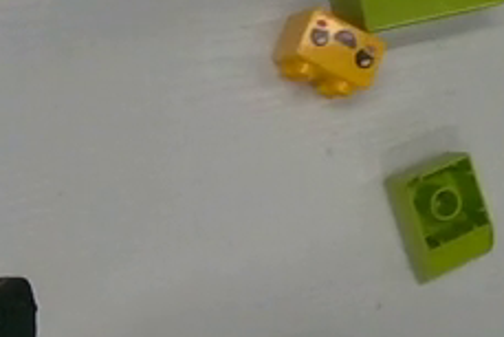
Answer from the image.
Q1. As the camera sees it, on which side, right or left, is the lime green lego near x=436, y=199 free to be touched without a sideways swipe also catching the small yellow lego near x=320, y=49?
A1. Right.

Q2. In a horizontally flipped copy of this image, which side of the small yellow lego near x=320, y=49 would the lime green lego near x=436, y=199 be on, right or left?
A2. Left.

